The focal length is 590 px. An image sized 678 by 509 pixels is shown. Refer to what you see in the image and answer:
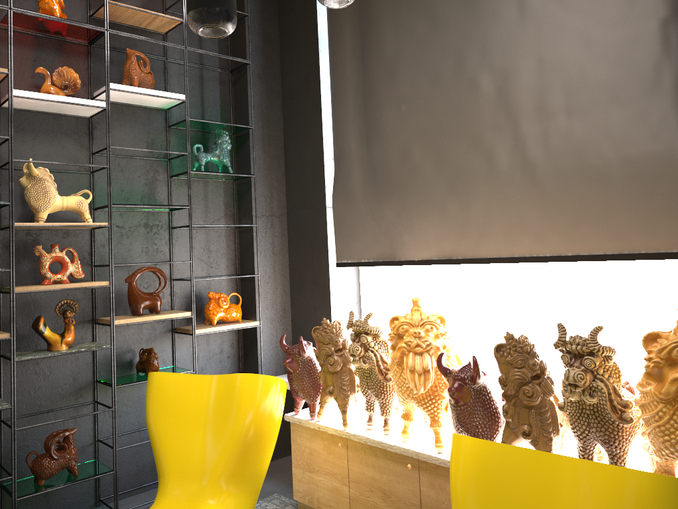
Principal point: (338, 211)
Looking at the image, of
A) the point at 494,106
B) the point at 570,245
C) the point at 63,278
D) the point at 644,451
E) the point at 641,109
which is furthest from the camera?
the point at 63,278

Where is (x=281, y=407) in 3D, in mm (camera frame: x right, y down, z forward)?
(-261, 883, 2641)

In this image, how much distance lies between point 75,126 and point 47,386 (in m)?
1.49

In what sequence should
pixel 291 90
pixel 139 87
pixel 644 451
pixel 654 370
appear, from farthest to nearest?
1. pixel 291 90
2. pixel 139 87
3. pixel 644 451
4. pixel 654 370

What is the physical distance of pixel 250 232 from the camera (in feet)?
13.4

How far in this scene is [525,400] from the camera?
2.12 metres

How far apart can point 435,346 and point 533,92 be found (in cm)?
132

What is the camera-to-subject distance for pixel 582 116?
2658mm

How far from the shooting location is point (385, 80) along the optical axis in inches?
139

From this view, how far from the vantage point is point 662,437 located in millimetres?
1777

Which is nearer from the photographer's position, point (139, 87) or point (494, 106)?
point (494, 106)

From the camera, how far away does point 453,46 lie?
3.19m

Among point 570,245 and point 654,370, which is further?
point 570,245

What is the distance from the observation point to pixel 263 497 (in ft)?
11.2

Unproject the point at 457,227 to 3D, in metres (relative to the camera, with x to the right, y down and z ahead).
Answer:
(0.64, 0.08, 3.15)

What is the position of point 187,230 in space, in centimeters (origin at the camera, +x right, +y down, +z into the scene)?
(-101, 13, 391)

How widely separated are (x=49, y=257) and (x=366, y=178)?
1.87 m

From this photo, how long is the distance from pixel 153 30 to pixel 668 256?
326 cm

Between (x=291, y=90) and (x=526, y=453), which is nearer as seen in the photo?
(x=526, y=453)

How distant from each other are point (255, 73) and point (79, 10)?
3.87 ft

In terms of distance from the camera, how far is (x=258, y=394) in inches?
98.8

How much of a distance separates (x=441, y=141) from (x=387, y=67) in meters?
0.62

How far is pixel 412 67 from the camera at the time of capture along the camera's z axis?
133 inches
